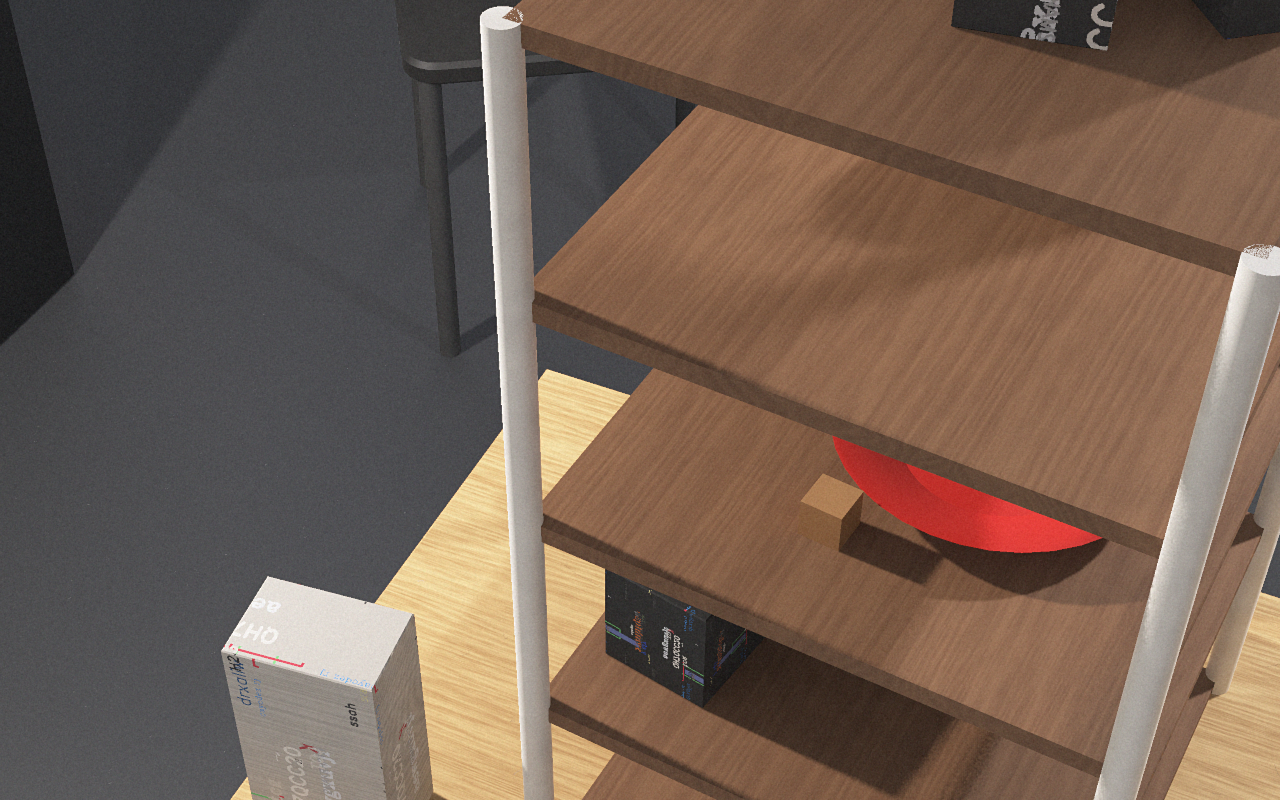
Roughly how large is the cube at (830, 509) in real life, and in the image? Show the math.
True size ≈ 3.2 cm
Edge pixels: (816, 541), (843, 482)
Size in the image = √((843 − 816)² + (541 − 482)²) = 65 px
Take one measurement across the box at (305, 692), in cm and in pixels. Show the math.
True size ≈ 10.9 cm
Edge pixels: (231, 701), (421, 680)
Size in the image = √((421 − 231)² + (701 − 680)²) = 191 px
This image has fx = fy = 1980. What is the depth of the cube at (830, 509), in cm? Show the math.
Depth = focal length × true size ÷ size in the image = 1980 × 3.2 ÷ 65 = 97.5 cm
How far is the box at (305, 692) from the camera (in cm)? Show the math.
Depth = focal length × true size ÷ size in the image = 1980 × 10.9 ÷ 191 = 113.0 cm
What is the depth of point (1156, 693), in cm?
83.6
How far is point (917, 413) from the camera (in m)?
0.84
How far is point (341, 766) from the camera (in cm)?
114.7
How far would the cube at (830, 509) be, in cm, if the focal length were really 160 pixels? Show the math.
Depth = focal length × true size ÷ size in the image = 160 × 3.2 ÷ 65 = 7.9 cm
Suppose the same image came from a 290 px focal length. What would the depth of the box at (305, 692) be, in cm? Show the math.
Depth = focal length × true size ÷ size in the image = 290 × 10.9 ÷ 191 = 16.5 cm
